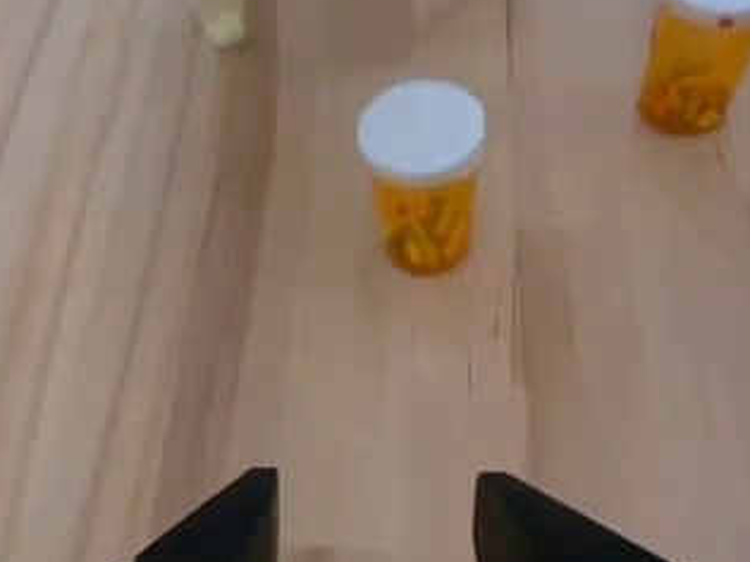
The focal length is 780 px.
1. Suppose someone stood far beyond both objects, looking straight back toward the camera. Which would be nearer to them, the white cap near (423, 118) or the small bottle near (228, 5)?
The small bottle
2. If one sentence says the small bottle near (228, 5) is not left of centre and another says the small bottle near (228, 5) is not right of centre, which sentence is correct, the second or the first?
The second
3. Scanning the photo from left to right, which object comes up first: the white cap near (423, 118) or the small bottle near (228, 5)?
The small bottle
4. With view-space z negative in front of the camera, would the white cap near (423, 118) or the small bottle near (228, 5) have a z of smaller magnitude? Answer the white cap near (423, 118) or the small bottle near (228, 5).
The white cap
